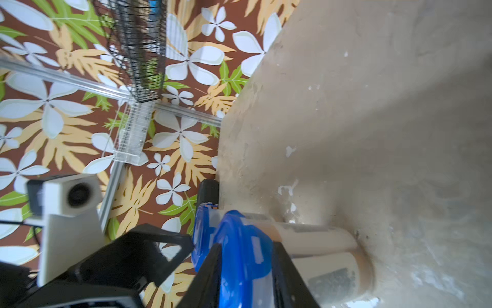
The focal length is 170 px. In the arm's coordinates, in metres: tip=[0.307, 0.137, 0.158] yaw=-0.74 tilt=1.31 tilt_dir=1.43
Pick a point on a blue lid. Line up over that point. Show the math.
Blue lid: pixel (246, 244)
Going straight down, the gripper lands at: (404, 251)
Offset right in the image ≈ -0.029 m
Offset up in the image ≈ 0.003 m
Image right, in the arm's axes = (cos(yaw), sin(yaw)) = (cos(-0.74), sin(-0.74)) = (0.738, -0.674)
Image up, in the arm's axes = (-sin(yaw), cos(yaw)) = (0.674, 0.738)
Move = offset right × image right + offset up × image up = -0.029 × (0.738, -0.674) + 0.003 × (0.674, 0.738) = (-0.019, 0.022) m
Target = tip + move = (0.307, 0.137) + (-0.019, 0.022) = (0.288, 0.159) m
Distance to move = √((-0.019)² + 0.022²) = 0.029 m
Lined up before the move (within 0.02 m)? 0.029 ≥ 0.02, so no
